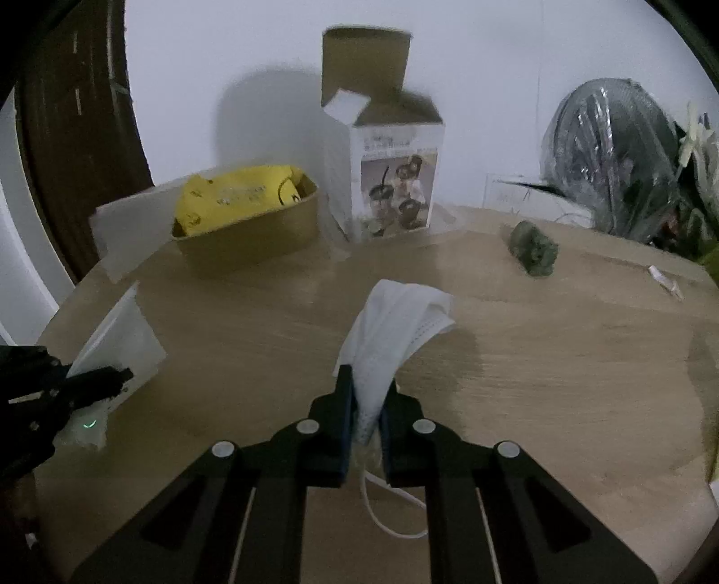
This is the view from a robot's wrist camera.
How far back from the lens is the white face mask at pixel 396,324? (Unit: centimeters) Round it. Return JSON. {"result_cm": 11}
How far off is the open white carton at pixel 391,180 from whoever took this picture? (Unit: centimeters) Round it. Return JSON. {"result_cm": 23}
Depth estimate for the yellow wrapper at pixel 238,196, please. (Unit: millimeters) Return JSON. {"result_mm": 245}
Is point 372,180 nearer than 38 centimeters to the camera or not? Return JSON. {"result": true}
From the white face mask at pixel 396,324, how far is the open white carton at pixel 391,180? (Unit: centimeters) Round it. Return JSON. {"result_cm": 17}
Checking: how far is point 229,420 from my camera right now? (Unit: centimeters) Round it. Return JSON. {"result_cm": 15}
